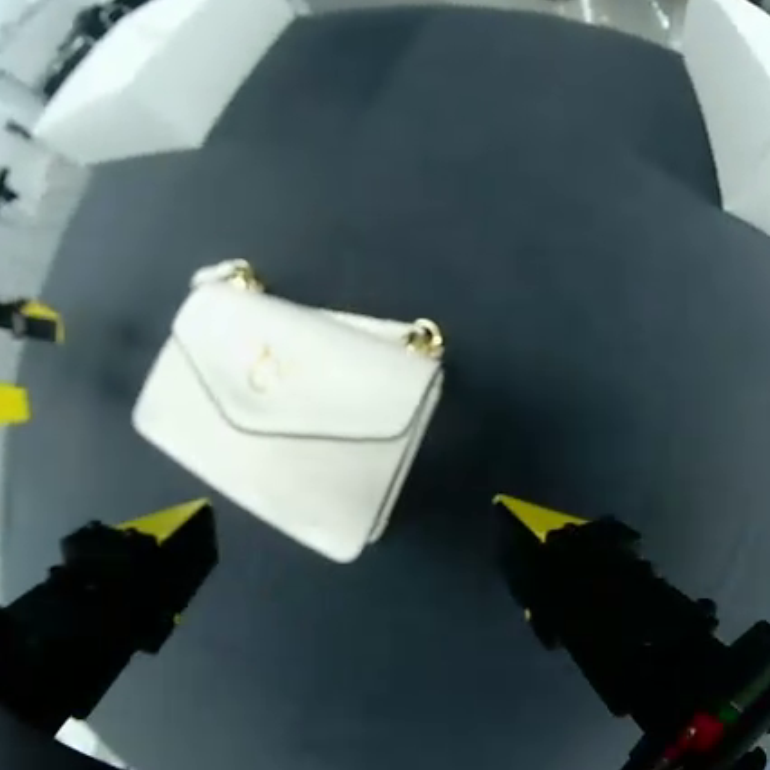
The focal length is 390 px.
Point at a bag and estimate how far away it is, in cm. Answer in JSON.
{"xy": [286, 413], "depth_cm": 22.6}
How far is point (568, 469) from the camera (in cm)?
22.2
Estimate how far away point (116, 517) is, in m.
0.34
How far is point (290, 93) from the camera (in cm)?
37.6
